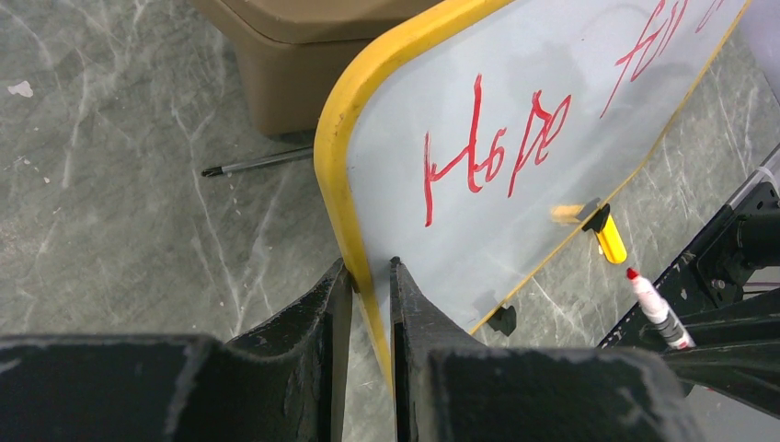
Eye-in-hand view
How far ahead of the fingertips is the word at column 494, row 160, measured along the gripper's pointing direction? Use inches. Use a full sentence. Along the gripper's pointing direction, the word at column 494, row 160 lies ahead of the fingertips by 1.3 in.
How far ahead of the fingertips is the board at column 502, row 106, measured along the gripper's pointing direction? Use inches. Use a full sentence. Along the gripper's pointing direction, the board at column 502, row 106 lies ahead of the fingertips by 1.2 in.
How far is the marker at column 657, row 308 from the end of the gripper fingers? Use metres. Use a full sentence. From the fingertips, the distance to the marker at column 657, row 308 comes to 0.130 m.
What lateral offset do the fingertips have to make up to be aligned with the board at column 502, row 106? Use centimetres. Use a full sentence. The lateral offset of the board at column 502, row 106 from the gripper fingertips is 4.3 cm right.
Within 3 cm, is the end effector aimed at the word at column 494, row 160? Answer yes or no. No
